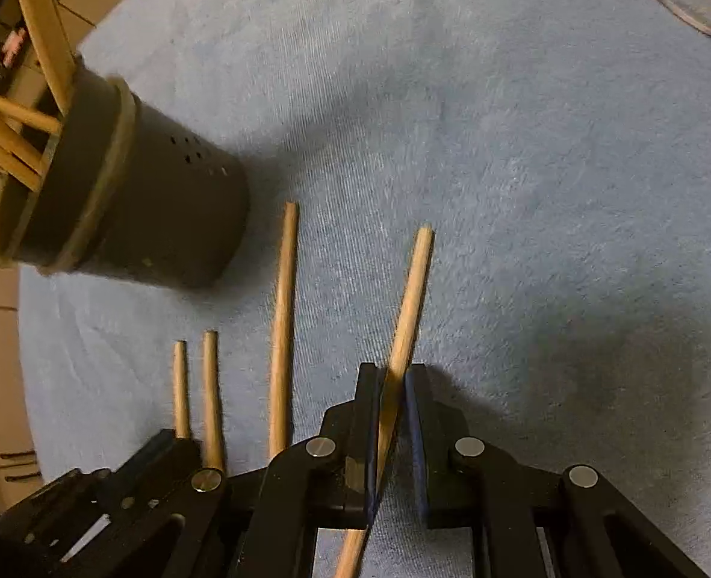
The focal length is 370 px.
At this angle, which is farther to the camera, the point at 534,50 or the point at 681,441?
the point at 534,50

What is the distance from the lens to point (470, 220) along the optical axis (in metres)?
0.126

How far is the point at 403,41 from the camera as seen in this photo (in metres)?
0.144

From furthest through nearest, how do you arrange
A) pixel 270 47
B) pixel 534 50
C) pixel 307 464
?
pixel 270 47 → pixel 534 50 → pixel 307 464

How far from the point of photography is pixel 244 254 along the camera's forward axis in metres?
0.162

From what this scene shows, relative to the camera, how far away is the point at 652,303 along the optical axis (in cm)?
9.8

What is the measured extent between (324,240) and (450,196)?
0.171 ft

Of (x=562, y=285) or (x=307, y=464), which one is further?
(x=562, y=285)

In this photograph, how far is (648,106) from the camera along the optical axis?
0.101 meters

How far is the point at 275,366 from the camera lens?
0.478 ft

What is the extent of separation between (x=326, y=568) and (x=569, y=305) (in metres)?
0.150

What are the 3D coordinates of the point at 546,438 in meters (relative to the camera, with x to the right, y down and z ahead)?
(0.065, 0.053, 0.108)

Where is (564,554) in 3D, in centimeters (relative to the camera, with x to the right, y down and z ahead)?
(3.9, 5.3, 5.0)

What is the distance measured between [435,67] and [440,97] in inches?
0.68

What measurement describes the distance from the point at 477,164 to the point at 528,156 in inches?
0.78

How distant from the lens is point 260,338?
15.4 centimetres

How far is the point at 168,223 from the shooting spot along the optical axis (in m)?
0.128

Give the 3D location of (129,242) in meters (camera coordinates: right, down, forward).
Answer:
(-0.084, -0.016, 0.118)

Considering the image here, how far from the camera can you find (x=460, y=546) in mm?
113

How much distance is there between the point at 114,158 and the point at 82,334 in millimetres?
188

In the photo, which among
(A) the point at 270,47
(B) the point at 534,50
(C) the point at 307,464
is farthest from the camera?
(A) the point at 270,47

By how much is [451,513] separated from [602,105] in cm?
15.0
